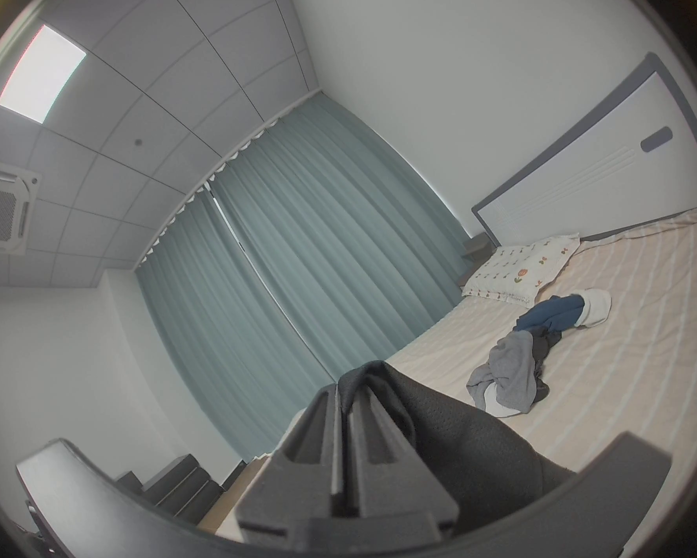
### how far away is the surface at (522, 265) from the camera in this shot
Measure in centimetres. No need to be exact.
78 centimetres

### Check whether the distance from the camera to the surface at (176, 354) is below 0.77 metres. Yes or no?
no

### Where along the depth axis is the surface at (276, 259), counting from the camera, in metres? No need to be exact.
1.74 metres

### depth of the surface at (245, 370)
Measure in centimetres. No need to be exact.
173 centimetres

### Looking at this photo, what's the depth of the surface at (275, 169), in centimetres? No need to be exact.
179 centimetres

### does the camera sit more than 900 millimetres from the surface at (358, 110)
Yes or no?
yes

